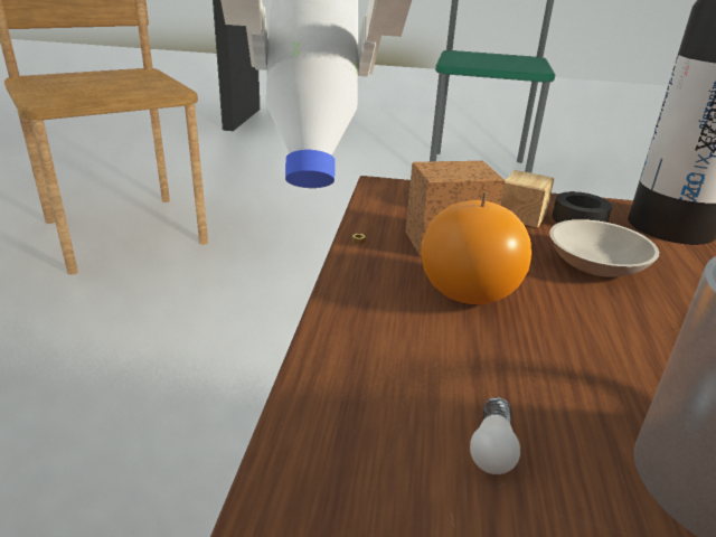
[request] Tell me how far into the scene the bowl at (602, 247) sits, measured from the camera.
[reply] ~47.5cm.
[request] Tell me how far into the scene the bulb at (496, 439) sits, measured from the camera.
[reply] ~25.9cm.
[request] Tell me how far into the scene the spot at pixel (546, 213) sits, measured from the camera.
[reply] ~54.1cm.
[request] Tell me how far into the scene the bottle at (312, 83) sits, measured from the camera.
[reply] ~32.5cm.
[request] Tell me how far into the scene the block at (527, 196) sits, measured from the camera.
[reply] ~50.5cm.
[request] Tell me how far into the scene the spot at pixel (708, 510) sits, measured from the camera.
[reply] ~23.7cm.
[request] Let me know whether the spot at pixel (327, 319) is farther from the camera than 15cm.
[reply] Yes.
[request] From where this photo was taken, how far away is the spot at pixel (483, 525)?
[reply] ~24.4cm.
